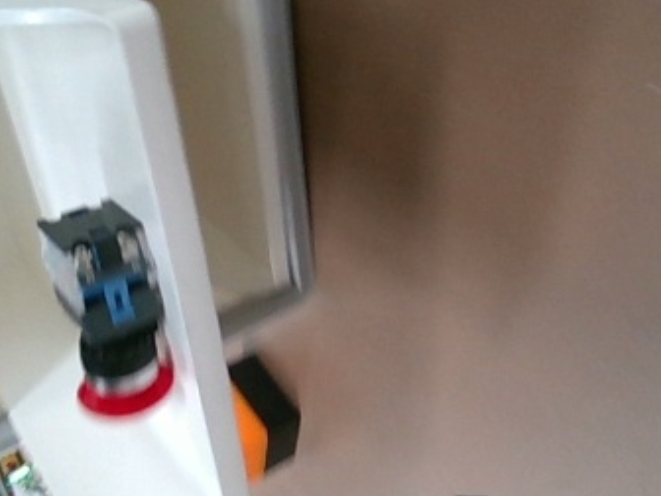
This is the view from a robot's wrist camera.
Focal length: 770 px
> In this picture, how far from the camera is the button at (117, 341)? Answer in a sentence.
It's about 27.2cm away.
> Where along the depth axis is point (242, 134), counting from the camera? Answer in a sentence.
Point (242, 134) sits about 46.0cm away.
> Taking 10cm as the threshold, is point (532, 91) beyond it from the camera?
Yes.
